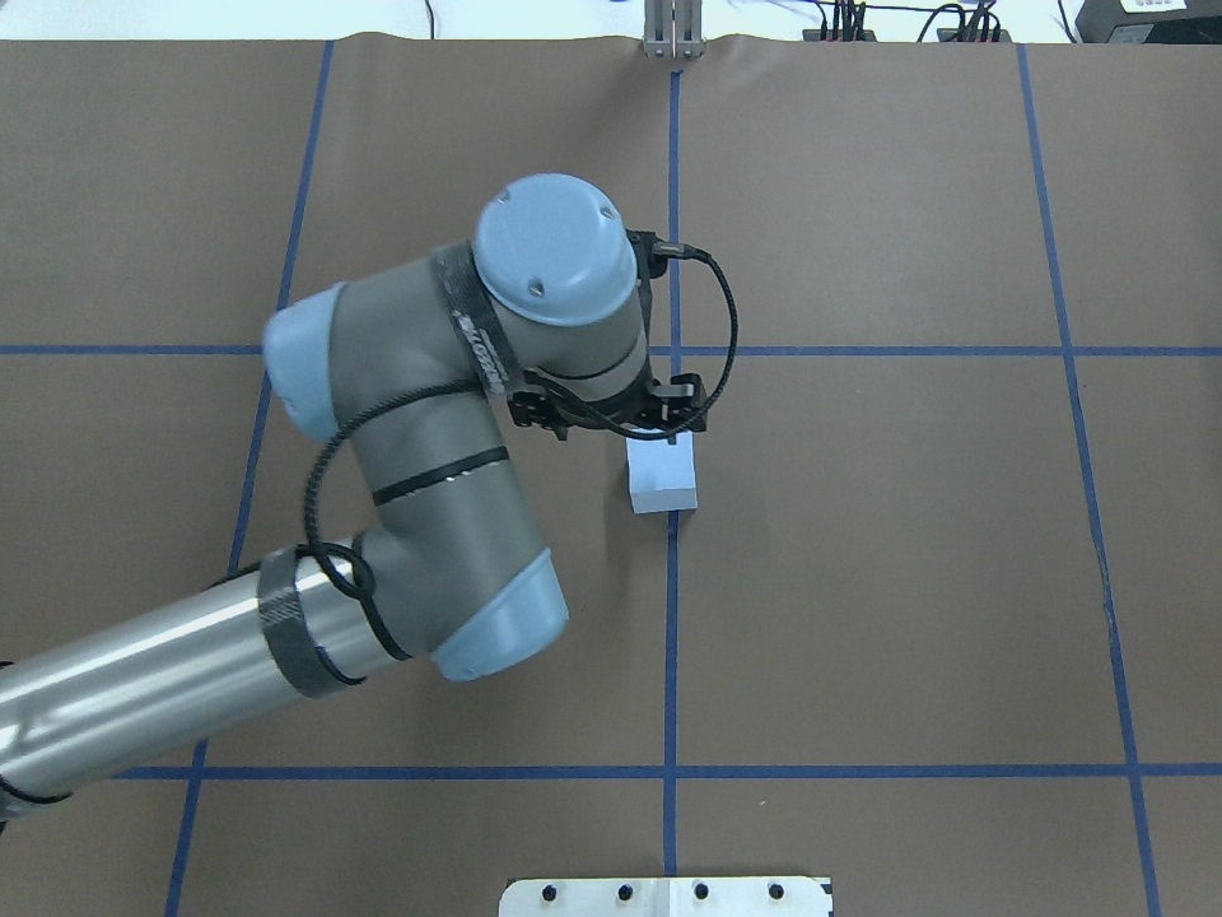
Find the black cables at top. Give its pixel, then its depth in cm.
(839, 22), 114.0 cm
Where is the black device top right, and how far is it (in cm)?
(1100, 22), 115.4 cm
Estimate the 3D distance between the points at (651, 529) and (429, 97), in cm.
57.4
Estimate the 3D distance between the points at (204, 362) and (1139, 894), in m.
0.981
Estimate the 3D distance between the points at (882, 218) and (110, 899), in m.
0.942
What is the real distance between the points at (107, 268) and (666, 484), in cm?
64.3
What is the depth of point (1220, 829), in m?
0.749
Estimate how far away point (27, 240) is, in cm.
93.3
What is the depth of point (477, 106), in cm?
100.5
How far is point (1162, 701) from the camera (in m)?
0.788
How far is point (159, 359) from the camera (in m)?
0.892
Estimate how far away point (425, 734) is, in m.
0.765
